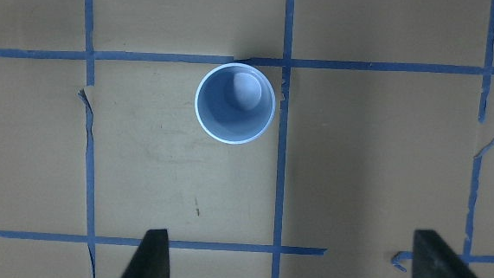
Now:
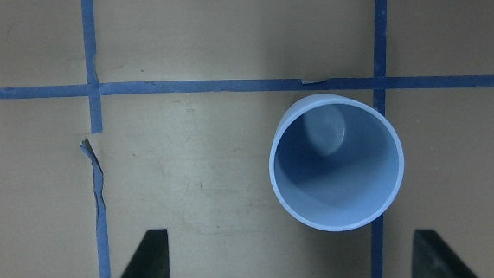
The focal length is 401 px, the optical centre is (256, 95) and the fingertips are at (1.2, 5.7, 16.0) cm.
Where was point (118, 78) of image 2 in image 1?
[107, 48]
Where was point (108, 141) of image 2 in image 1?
[98, 92]
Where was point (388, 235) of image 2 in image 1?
[289, 168]
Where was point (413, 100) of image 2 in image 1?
[309, 76]
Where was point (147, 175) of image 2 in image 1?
[124, 117]
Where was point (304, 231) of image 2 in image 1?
[230, 163]
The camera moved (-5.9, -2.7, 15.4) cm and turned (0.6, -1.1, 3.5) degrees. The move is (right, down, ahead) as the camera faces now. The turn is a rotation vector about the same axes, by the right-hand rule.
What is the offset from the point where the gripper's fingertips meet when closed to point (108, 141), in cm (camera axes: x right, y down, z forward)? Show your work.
Match in image 1: (98, 92)
Lens distortion: small
Corrected for the turn = (98, 92) rotated by (-0.6, 1.1, -3.5) degrees = (107, 106)
Shift in y = 106 − 141 = -35 px
Pixels from centre = 106 − 95 = 11 px
Depth = (focal length × move down − pixels from centre × move ahead) ÷ shift = (401 × (-2.7) − 11 × 15.4) ÷ (-35) = (-1082.7 − 169.4) ÷ (-35) = -1252.1 ÷ (-35) = 35.8 cm
Right of the camera = (x − centre x) × depth ÷ focal length = (108 − 256) × 35.8 ÷ 401 = -13.2 cm
Down from the camera = (y − centre y) × depth ÷ focal length = (141 − 95) × 35.8 ÷ 401 = 4.1 cm
From the fingertips = (right, down, depth) − fingertips = (-13.2, 4.1, 35.8) − (1.2, 5.7, 16.0) = (-14.4, -1.6, 19.8) cm
Would closing now pinch that exact spot? no
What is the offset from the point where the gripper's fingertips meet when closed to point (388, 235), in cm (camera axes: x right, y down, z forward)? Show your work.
Match in image 1: (289, 168)
Lens distortion: small
Corrected for the turn = (289, 168) rotated by (-0.6, 1.1, -3.5) degrees = (301, 170)
Shift in x = 301 − 388 = -87 px
Pixels from centre = 301 − 256 = 45 px
Depth = (focal length × move right − pixels from centre × move ahead) ÷ shift = (401 × (-5.9) − 45 × 15.4) ÷ (-87) = (-2365.9 − 693) ÷ (-87) = -3058.9 ÷ (-87) = 35.2 cm
Right of the camera = (x − centre x) × depth ÷ focal length = (388 − 256) × 35.2 ÷ 401 = 11.6 cm
Down from the camera = (y − centre y) × depth ÷ focal length = (235 − 95) × 35.2 ÷ 401 = 12.3 cm
From the fingertips = (right, down, depth) − fingertips = (11.6, 12.3, 35.2) − (1.2, 5.7, 16.0) = (10.4, 6.6, 19.2) cm
Would closing now pinch that exact spot? no
